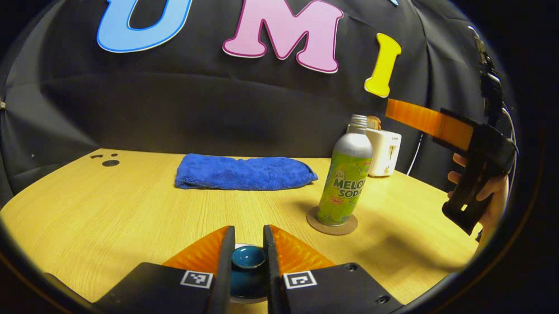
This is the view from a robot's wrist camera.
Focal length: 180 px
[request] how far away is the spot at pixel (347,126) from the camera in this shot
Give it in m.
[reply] 0.657 metres
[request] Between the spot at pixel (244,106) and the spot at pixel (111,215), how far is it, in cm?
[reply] 45.4 centimetres
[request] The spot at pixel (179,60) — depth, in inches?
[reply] 13.9 inches
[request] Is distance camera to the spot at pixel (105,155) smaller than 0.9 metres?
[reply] Yes
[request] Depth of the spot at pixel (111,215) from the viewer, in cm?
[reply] 17.6 centimetres
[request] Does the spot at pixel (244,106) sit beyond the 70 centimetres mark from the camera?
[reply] No
